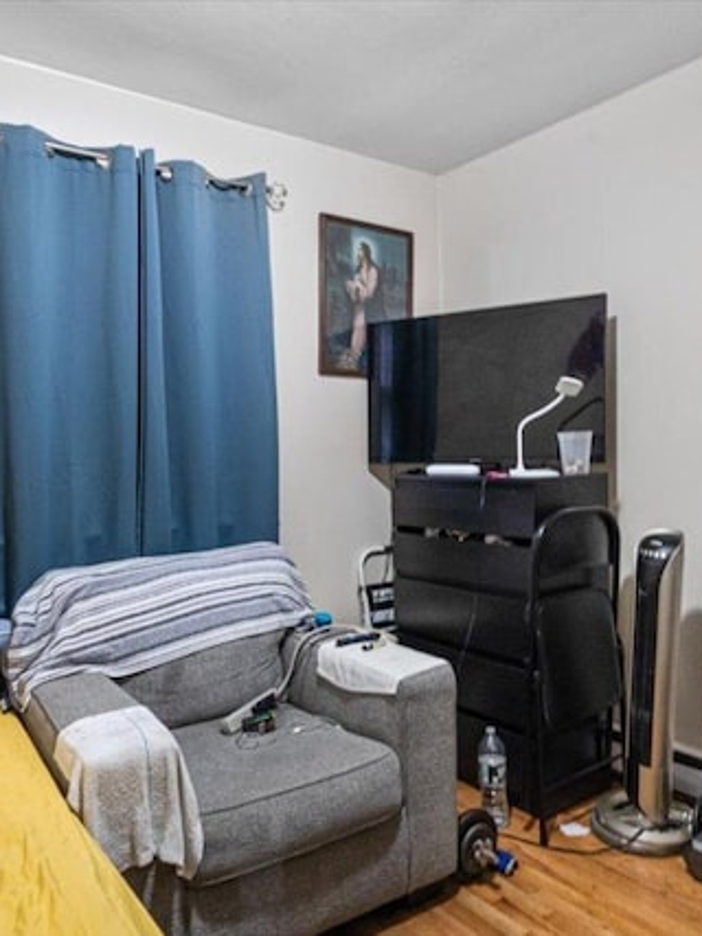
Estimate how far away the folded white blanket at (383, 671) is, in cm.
204.5
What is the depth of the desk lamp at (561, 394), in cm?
246.9
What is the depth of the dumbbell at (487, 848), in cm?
205.1
